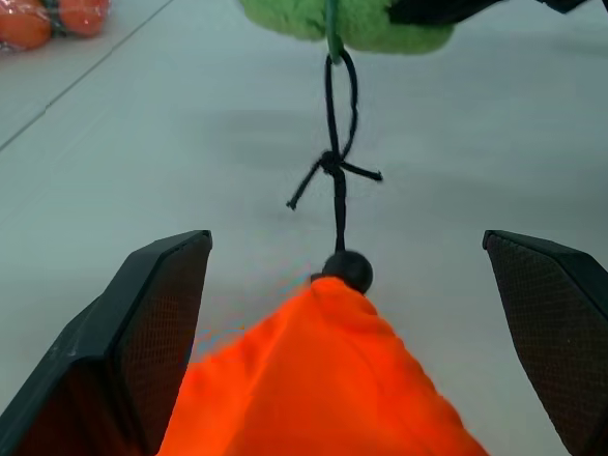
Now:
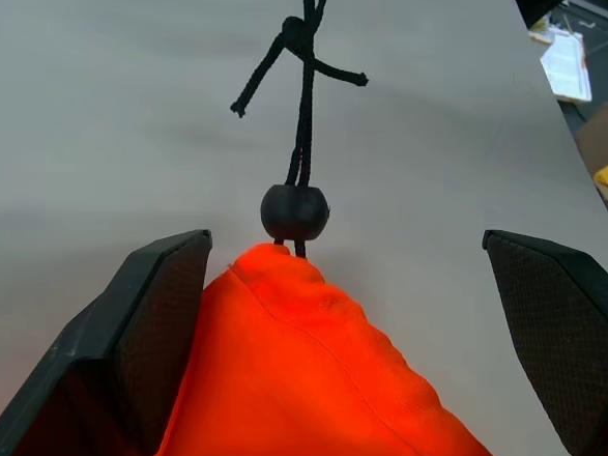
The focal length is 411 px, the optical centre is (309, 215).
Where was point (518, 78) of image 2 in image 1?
out of view
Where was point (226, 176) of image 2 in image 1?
[323, 237]
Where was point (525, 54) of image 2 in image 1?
out of view
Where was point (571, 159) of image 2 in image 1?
out of view
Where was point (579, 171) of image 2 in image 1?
out of view
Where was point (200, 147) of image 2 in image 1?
[305, 215]
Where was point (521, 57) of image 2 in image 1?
out of view
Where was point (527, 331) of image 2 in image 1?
on the gripper
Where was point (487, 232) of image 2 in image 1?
on the gripper
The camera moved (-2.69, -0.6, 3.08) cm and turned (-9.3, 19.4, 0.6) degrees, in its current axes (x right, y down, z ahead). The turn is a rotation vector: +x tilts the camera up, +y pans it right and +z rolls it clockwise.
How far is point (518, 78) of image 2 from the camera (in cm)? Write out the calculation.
Match in image 1: out of view, so can't triangulate
Depth by eye ≈ 25.1 cm
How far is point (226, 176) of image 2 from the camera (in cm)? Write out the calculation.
Match in image 1: (323, 237)
Lens distortion: small
With the camera's turn undone = (323, 237) rotated by (9.3, -19.4, -0.6) degrees = (179, 169)
Disparity in x = 179 − 226 = -47 px
Pixels from centre = 179 − 309 = -130 px
Depth = (focal length × move right − pixels from centre × move ahead) ÷ disparity = (411 × (-2.69) − (-130) × 3.08) ÷ (-47) = (-1105.59 − (-400.4)) ÷ (-47) = -705.19 ÷ (-47) = 15.0 cm
